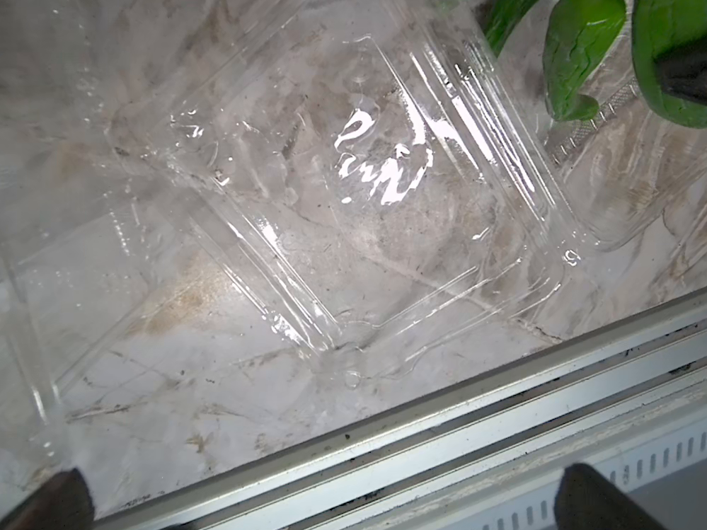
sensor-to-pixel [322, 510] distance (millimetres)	308
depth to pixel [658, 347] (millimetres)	339
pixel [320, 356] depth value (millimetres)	268
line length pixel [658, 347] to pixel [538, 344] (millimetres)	97
